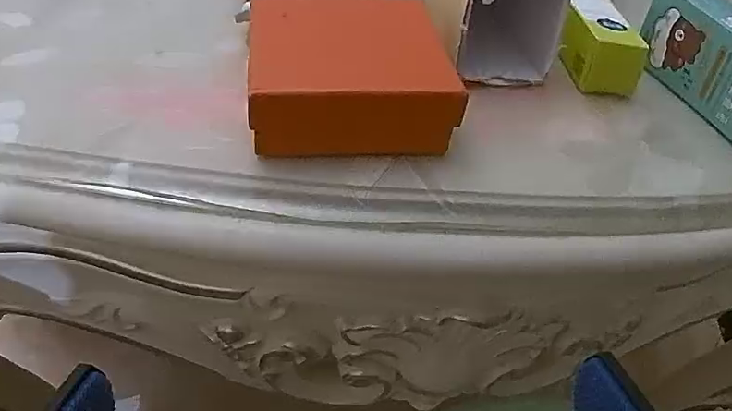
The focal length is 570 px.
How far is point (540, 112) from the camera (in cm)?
22.5
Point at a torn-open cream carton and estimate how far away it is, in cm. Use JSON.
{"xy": [491, 4], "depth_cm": 20.7}
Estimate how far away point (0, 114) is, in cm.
20.0
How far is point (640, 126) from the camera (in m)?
0.227
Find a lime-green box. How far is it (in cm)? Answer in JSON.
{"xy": [597, 41], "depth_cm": 21.9}
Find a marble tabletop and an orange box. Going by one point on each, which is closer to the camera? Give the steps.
Marble tabletop: at (84, 22), depth: about 25.1 cm
Orange box: at (352, 87), depth: about 17.6 cm
Comparison: 17.6 < 25.1
Answer: orange box
